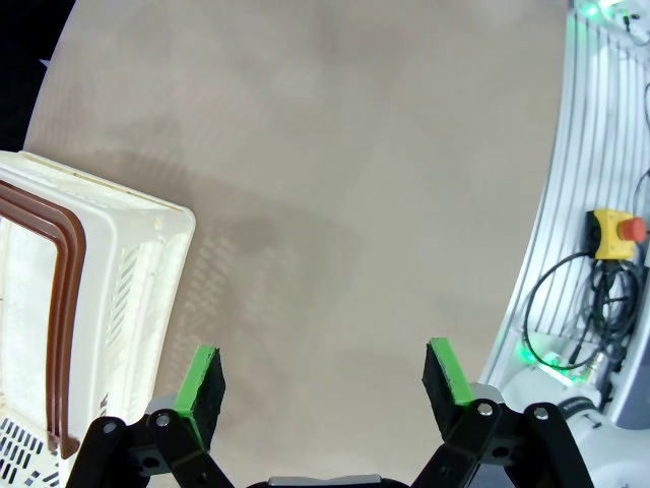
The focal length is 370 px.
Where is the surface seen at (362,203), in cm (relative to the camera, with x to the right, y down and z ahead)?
(3.7, -4.5, 35.2)

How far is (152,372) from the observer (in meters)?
0.346

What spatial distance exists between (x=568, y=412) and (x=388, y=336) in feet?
0.984

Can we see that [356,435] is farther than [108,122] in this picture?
Yes

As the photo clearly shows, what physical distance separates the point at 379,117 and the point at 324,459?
0.382 meters

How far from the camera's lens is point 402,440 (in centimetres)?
39.0

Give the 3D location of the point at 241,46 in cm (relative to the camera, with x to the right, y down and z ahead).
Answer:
(-8.3, -20.5, 32.6)

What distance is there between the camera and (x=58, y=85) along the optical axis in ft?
1.037

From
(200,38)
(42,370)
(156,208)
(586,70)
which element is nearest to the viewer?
(156,208)

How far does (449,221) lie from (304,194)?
14.8 centimetres

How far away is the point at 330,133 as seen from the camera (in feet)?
1.122

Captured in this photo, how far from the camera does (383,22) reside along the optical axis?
329mm

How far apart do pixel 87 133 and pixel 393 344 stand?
39.9 cm

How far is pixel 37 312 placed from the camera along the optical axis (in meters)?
0.346

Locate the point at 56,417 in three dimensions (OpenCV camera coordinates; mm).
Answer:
(-153, 95, 156)

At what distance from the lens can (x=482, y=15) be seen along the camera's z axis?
1.084 ft

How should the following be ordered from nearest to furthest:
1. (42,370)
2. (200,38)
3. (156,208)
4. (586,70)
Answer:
(156,208), (200,38), (42,370), (586,70)

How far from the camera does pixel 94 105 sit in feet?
1.061

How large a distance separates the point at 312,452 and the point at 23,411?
41.4 centimetres

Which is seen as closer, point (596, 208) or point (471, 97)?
point (471, 97)

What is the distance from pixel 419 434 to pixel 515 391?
22.0 centimetres

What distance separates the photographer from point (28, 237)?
13.18 inches

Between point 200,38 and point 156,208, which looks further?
point 200,38
